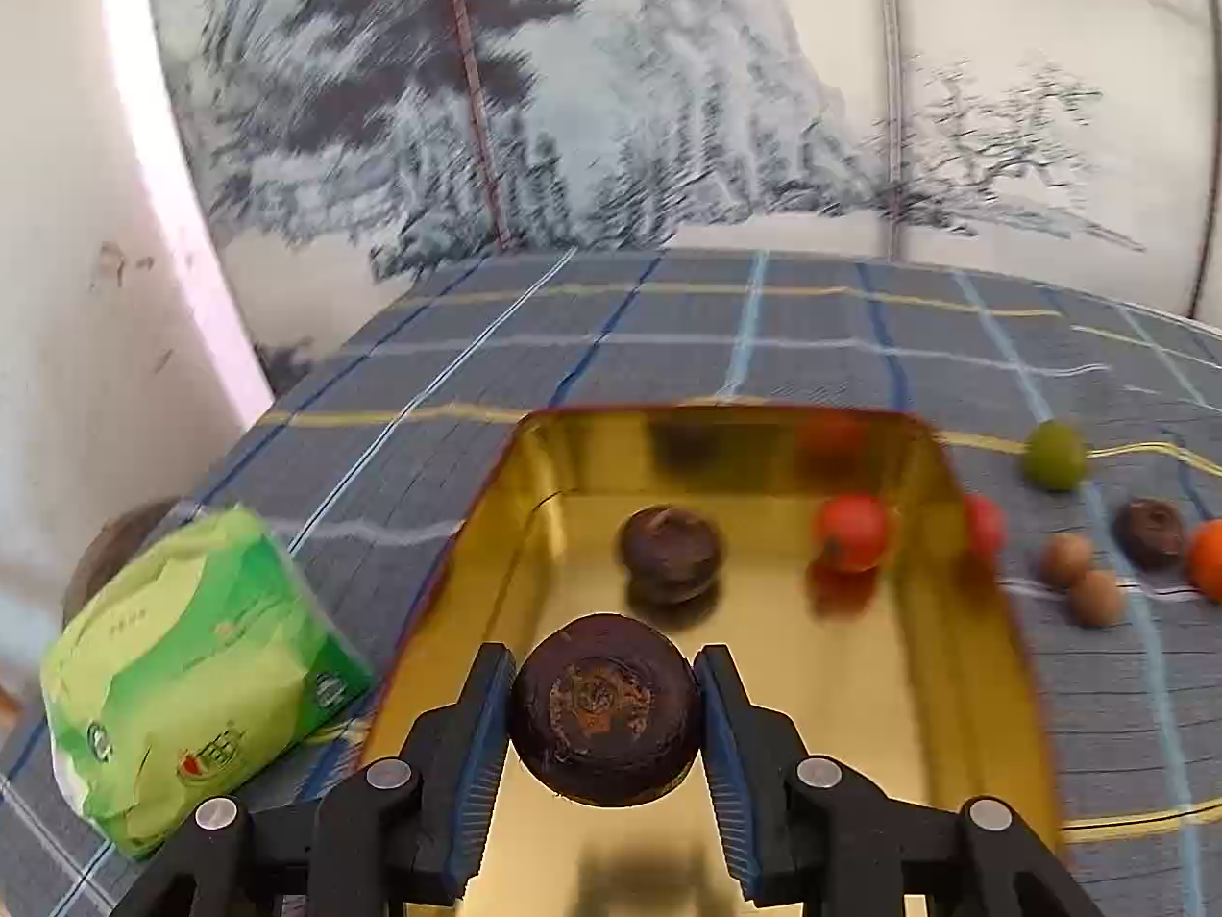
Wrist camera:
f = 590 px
The dark round fruit near (x=606, y=718) stays put; to reach it, must the red tomato near (x=851, y=522) move farther from the camera or closer to it?
(a) farther
(b) closer
(b)
If the robot picked up the red tomato near (x=851, y=522), which horizontal direction would it need to carry it to reach the dark round fruit near (x=606, y=718)?
(a) left
(b) right
(a)
Compared with 20 mm, is the dark round fruit near (x=606, y=718) narrower?
(a) Yes
(b) No
(b)
For reaching the red tomato near (x=851, y=522), does the dark round fruit near (x=606, y=718) go up or down in the picture?
(a) up
(b) down
(a)
